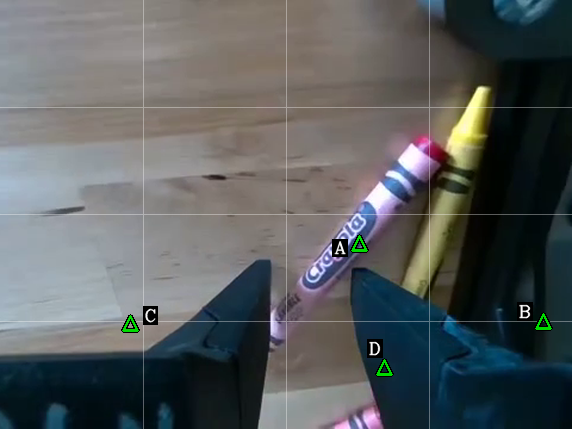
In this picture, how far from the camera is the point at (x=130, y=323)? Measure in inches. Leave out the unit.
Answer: 4.5
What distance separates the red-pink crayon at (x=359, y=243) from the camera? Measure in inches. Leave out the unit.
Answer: 4.2
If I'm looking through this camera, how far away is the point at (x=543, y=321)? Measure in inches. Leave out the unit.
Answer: 3.4
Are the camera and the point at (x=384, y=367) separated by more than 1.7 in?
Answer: yes
